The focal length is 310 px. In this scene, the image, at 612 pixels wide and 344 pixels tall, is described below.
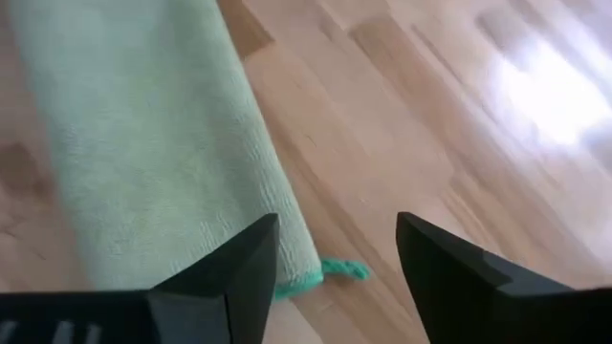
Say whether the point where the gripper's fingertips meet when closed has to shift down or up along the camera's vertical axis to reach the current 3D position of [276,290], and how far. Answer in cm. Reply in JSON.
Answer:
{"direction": "down", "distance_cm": 3.9}

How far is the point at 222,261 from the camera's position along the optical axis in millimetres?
69

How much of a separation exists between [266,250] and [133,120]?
5.01 inches

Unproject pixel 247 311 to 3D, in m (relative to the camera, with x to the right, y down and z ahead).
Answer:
(-0.014, 0.031, 0.070)

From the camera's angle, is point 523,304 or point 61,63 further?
point 61,63

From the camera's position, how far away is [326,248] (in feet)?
0.560

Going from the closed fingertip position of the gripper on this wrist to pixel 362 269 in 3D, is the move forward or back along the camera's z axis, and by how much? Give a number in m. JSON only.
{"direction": "forward", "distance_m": 0.061}

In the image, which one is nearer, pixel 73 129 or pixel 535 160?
pixel 73 129

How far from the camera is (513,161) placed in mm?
207

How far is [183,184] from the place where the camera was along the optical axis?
0.528ft

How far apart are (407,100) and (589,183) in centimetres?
14.1

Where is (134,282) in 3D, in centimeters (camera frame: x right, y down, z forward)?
(-8.5, 5.3, 14.8)

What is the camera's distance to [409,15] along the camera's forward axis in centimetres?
22.3

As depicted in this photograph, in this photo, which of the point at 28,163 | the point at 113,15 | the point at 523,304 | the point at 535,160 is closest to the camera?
the point at 523,304

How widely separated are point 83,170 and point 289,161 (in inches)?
4.20

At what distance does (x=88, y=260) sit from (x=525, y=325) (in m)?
0.174

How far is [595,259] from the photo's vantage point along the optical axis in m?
0.199

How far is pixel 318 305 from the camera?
0.532 feet

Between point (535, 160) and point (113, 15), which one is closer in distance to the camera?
point (113, 15)

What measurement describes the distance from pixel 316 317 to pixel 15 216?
15.5 cm

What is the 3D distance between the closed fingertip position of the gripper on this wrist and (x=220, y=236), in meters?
0.075

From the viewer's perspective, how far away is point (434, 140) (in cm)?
20.0

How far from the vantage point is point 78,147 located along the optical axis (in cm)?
16.0

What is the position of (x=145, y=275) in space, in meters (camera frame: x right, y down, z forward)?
(-0.080, 0.050, 0.149)

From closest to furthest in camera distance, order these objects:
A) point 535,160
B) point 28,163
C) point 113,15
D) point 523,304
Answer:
1. point 523,304
2. point 28,163
3. point 113,15
4. point 535,160

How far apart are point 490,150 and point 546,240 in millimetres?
67

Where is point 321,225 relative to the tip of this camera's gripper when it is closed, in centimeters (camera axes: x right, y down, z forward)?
(-0.4, 1.1, 6.4)
